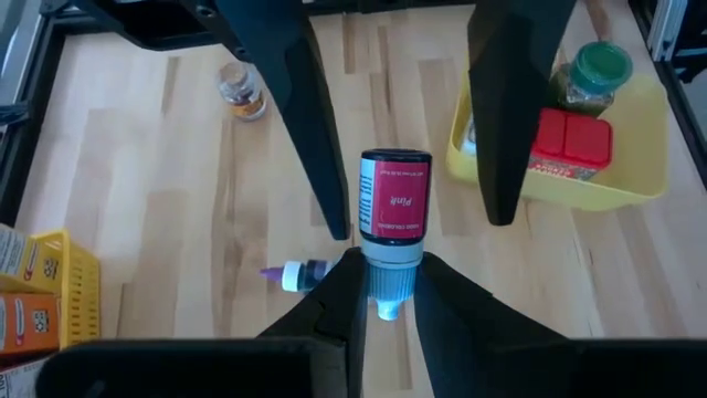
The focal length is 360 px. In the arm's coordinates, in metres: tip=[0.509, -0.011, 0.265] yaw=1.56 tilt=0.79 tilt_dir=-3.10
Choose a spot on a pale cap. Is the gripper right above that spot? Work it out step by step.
Pale cap: at (389, 278)
Going straight down, the gripper lands at: (389, 264)
Error right in the picture ≈ -0.001 m
Error up in the picture ≈ -0.007 m
Picture right, in the arm's axes = (cos(yaw), sin(yaw)) = (cos(1.56), sin(1.56)) = (0.011, 1.000)
Picture up, in the arm's axes = (-sin(yaw), cos(yaw)) = (-1.000, 0.011)
Move = error right × picture right + error up × picture up = -0.001 × (0.011, 1.000) + (-0.007) × (-1.000, 0.011) = (0.007, -0.001) m
Goal = tip + move = (0.509, -0.011) + (0.007, -0.001) = (0.516, -0.012) m
Distance to move = √(0.007² + (-0.001)²) = 0.007 m
Lined up (within 0.02 m)? 0.007 < 0.02, so yes
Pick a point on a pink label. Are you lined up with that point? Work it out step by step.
Pink label: at (394, 199)
Going straight down, the gripper lands at: (389, 264)
Error right in the picture ≈ 0.001 m
Error up in the picture ≈ 0.009 m
Picture right, in the arm's axes = (cos(yaw), sin(yaw)) = (cos(1.56), sin(1.56)) = (0.011, 1.000)
Picture up, in the arm's axes = (-sin(yaw), cos(yaw)) = (-1.000, 0.011)
Move = error right × picture right + error up × picture up = 0.001 × (0.011, 1.000) + 0.009 × (-1.000, 0.011) = (-0.009, 0.001) m
Goal = tip + move = (0.509, -0.011) + (-0.009, 0.001) = (0.500, -0.010) m
Distance to move = √((-0.009)² + 0.001²) = 0.009 m
Lined up (within 0.02 m)? 0.009 < 0.02, so yes
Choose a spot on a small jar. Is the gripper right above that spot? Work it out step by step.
Small jar: at (238, 88)
Going straight down, the gripper lands at: (389, 264)
Error right in the picture ≈ -0.143 m
Error up in the picture ≈ 0.234 m
Picture right, in the arm's axes = (cos(yaw), sin(yaw)) = (cos(1.56), sin(1.56)) = (0.011, 1.000)
Picture up, in the arm's axes = (-sin(yaw), cos(yaw)) = (-1.000, 0.011)
Move = error right × picture right + error up × picture up = -0.143 × (0.011, 1.000) + 0.234 × (-1.000, 0.011) = (-0.236, -0.140) m
Goal = tip + move = (0.509, -0.011) + (-0.236, -0.140) = (0.273, -0.151) m
Distance to move = √((-0.236)² + (-0.140)²) = 0.274 m
Lined up (within 0.02 m)? 0.274 ≥ 0.02, so no
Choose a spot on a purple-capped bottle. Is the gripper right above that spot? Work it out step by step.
Purple-capped bottle: at (293, 272)
Going straight down, the gripper lands at: (389, 264)
Error right in the picture ≈ -0.078 m
Error up in the picture ≈ 0.051 m, after correcting for the viewing angle (in raw pixels, the point is below the landing spot)
Picture right, in the arm's axes = (cos(yaw), sin(yaw)) = (cos(1.56), sin(1.56)) = (0.011, 1.000)
Picture up, in the arm's axes = (-sin(yaw), cos(yaw)) = (-1.000, 0.011)
Move = error right × picture right + error up × picture up = -0.078 × (0.011, 1.000) + 0.051 × (-1.000, 0.011) = (-0.052, -0.077) m
Goal = tip + move = (0.509, -0.011) + (-0.052, -0.077) = (0.457, -0.088) m
Distance to move = √((-0.052)² + (-0.077)²) = 0.093 m
Lined up (within 0.02 m)? 0.093 ≥ 0.02, so no
